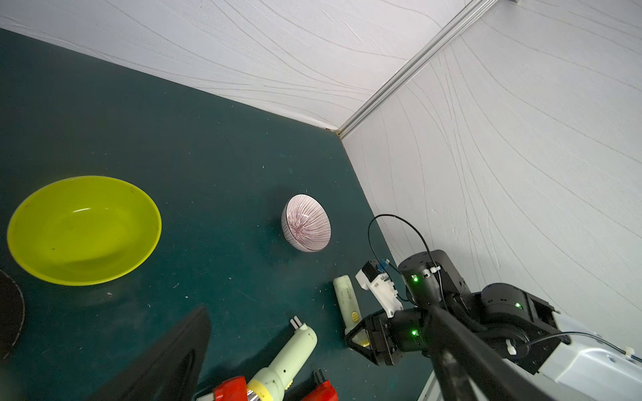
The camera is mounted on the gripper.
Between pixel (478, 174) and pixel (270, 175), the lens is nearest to pixel (270, 175).
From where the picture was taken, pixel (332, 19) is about 47.9 cm away.
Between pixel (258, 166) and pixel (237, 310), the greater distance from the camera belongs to pixel (258, 166).
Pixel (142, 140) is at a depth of 35.2 cm.
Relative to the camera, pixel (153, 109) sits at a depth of 38.9 cm.
